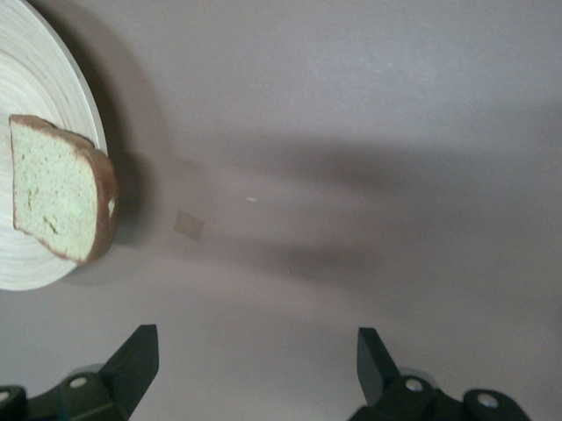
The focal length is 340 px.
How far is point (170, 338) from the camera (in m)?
0.38
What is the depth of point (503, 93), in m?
0.24
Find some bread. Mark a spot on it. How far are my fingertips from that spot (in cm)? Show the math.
Where the fingertips would meet: pixel (260, 335), depth ≈ 16.4 cm
Bread: pixel (58, 197), depth ≈ 29.1 cm
Ahead = object depth − fingertip depth = 29.1 − 16.4 = 12.7 cm
Right of the fingertips ≈ -18.3 cm
Down from the fingertips ≈ -7.2 cm
Straight-line distance = √(ahead² + right² + down²) = √(12.7² + (-18.3)² + (-7.2)²) = 23.4 cm
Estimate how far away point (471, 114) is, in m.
0.25
